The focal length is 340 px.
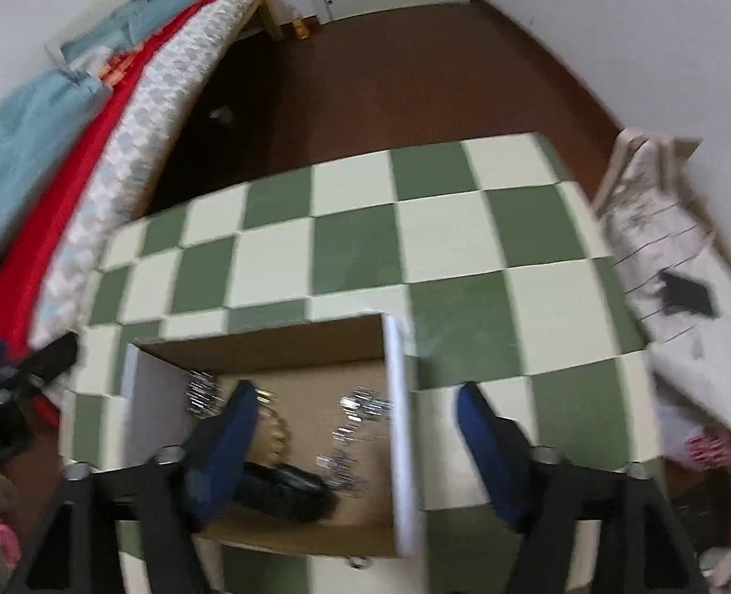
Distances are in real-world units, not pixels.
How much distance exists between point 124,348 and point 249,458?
0.18 m

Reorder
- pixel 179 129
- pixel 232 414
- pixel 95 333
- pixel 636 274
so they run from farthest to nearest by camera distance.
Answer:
pixel 179 129 → pixel 636 274 → pixel 95 333 → pixel 232 414

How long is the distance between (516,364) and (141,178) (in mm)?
611

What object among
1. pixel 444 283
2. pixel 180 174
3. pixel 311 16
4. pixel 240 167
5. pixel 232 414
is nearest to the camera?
pixel 232 414

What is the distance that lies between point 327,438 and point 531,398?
0.441ft

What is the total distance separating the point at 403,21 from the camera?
1.36 m

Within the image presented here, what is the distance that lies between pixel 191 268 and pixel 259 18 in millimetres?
1992

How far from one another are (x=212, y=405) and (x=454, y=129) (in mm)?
970

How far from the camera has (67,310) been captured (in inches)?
13.08

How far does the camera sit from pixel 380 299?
9.68 inches

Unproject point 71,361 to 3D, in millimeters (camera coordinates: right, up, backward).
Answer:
(-137, -30, -115)

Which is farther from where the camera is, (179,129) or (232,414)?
(179,129)

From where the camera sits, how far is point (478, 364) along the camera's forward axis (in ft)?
0.70

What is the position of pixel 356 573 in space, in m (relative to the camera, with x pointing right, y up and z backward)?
(-0.004, -0.176, -0.167)

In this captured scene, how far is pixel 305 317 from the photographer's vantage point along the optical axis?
0.829ft

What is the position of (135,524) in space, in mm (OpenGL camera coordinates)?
(-200, -200, -201)

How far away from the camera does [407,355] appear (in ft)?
0.74

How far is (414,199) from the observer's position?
278 mm

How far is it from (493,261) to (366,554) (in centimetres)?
20.6

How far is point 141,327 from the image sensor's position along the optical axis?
28.5 centimetres

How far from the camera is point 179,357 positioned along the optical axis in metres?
0.21

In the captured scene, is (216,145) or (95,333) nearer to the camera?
(95,333)

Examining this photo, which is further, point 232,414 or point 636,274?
point 636,274
